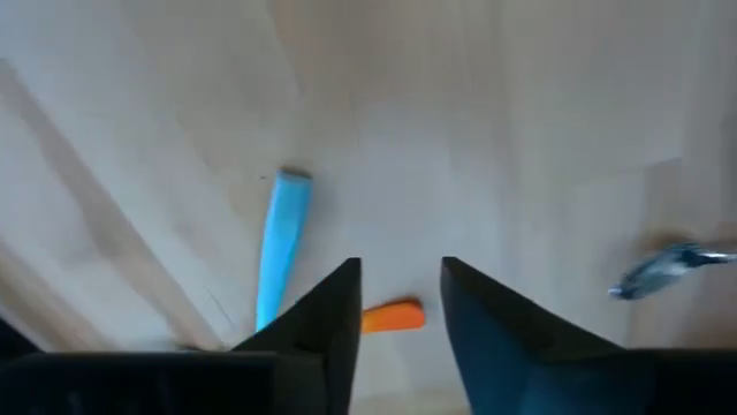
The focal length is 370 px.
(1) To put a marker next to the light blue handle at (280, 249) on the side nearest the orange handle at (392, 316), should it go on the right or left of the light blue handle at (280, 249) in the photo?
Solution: Right
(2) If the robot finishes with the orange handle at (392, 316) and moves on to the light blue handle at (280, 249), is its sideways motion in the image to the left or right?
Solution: Left
